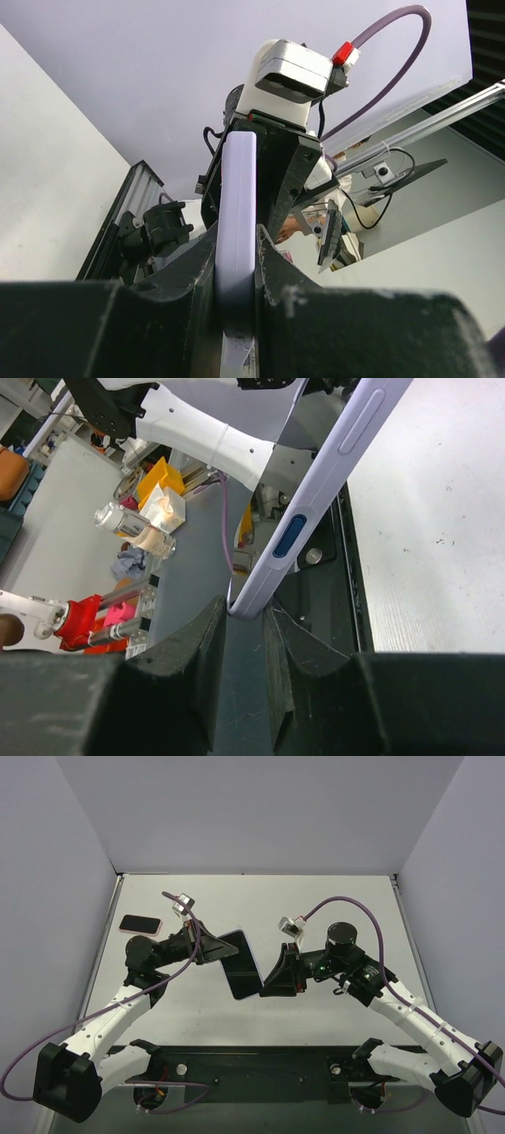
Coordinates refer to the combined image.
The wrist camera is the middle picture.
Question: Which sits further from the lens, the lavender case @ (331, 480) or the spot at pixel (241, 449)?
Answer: The spot at pixel (241, 449)

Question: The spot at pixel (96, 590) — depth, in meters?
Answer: 2.560 m

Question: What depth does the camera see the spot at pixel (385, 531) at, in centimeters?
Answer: 46.3 cm

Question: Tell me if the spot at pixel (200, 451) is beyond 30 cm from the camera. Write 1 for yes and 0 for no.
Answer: 1

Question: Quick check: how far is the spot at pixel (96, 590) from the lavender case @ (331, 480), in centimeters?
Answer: 279.4 cm

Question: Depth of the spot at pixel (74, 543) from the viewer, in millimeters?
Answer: 2526 mm

